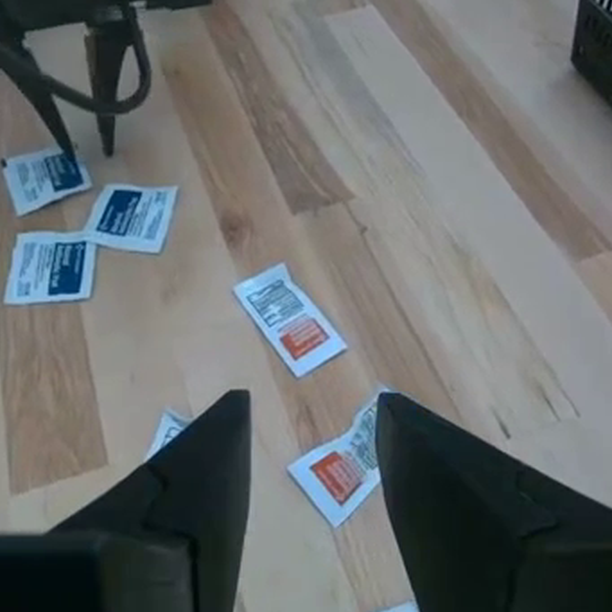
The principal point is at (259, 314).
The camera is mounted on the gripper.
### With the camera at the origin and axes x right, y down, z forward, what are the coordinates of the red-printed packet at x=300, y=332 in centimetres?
(2.1, 1.0, 30.1)

